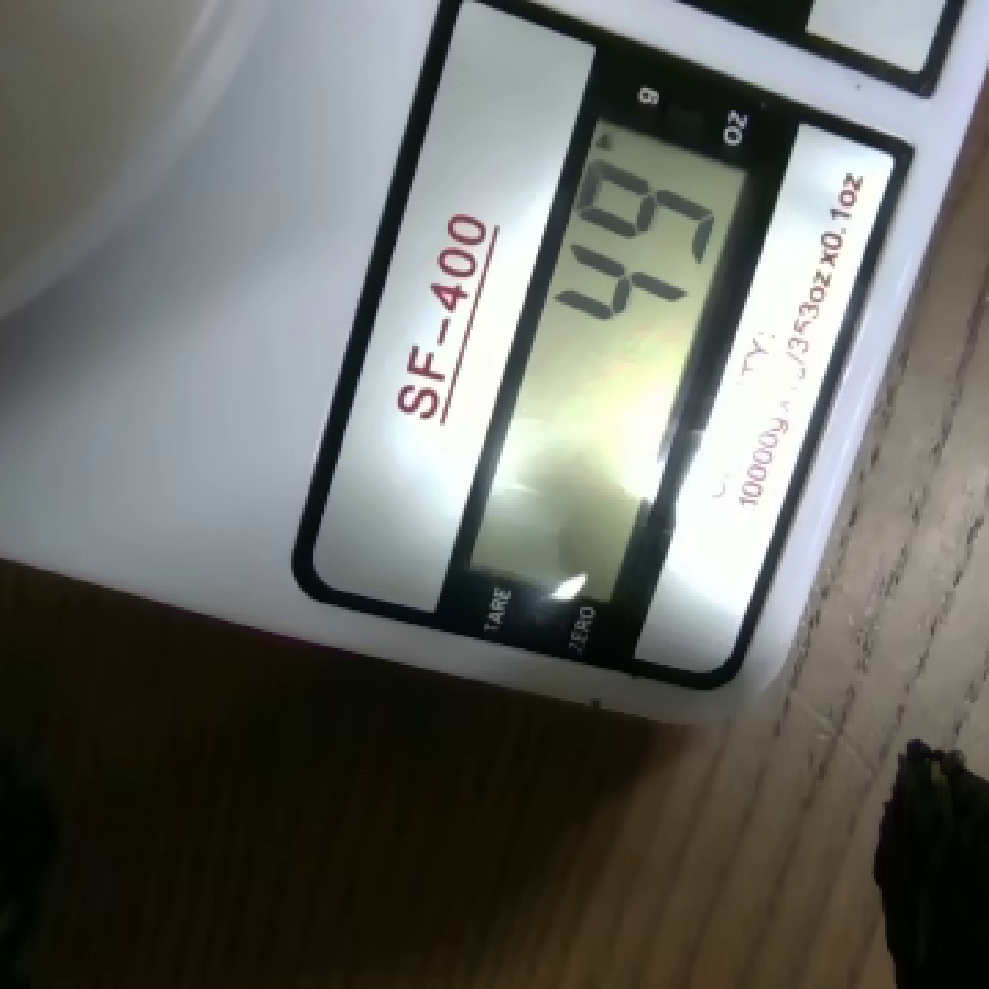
<question>how wide the display at (644, 245) is?</question>
<answer>1.8 cm.</answer>
<question>How long is the display at (644, 245) at its longest point?</question>
<answer>5.1 cm.</answer>
